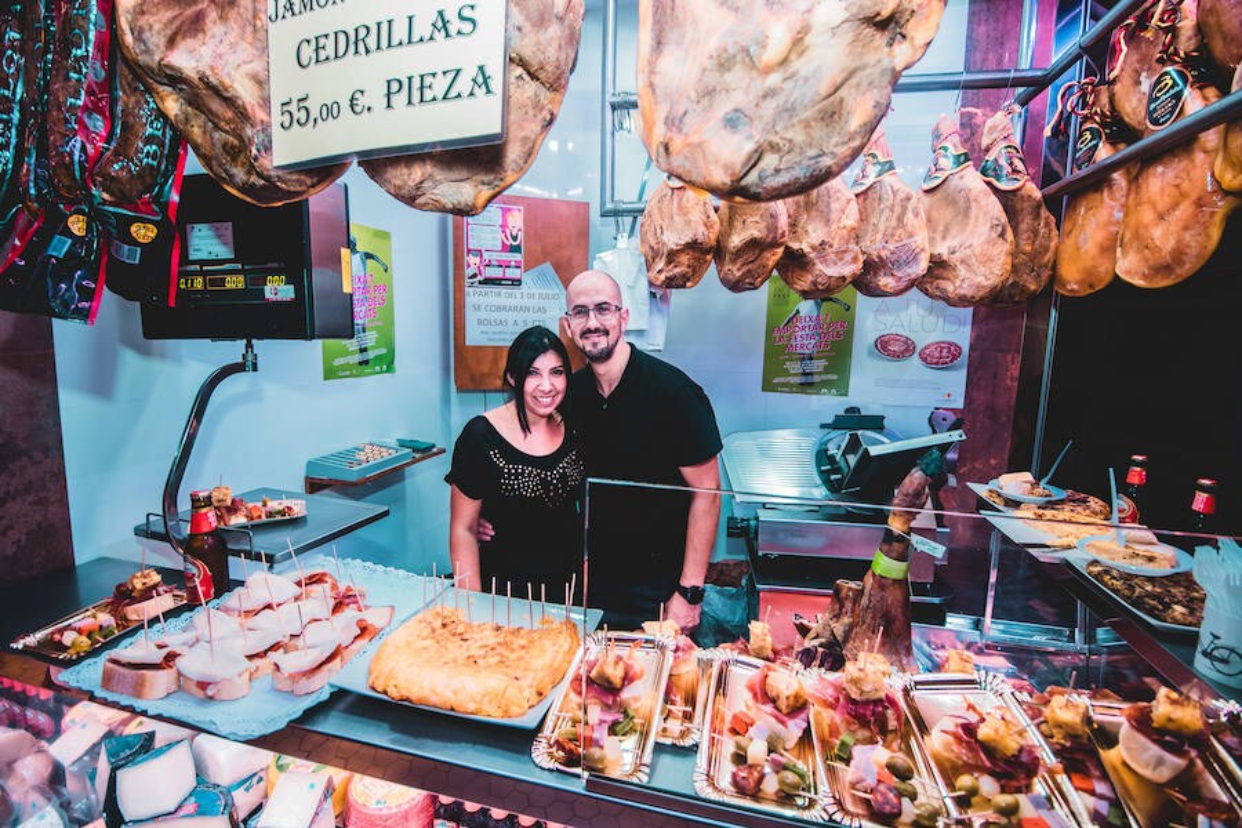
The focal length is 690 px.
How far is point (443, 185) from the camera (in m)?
0.70
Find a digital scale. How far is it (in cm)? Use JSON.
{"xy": [258, 269], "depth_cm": 116.7}
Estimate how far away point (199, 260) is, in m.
1.18
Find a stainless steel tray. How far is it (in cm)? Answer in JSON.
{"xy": [60, 624], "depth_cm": 101.4}
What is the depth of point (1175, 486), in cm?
139.4
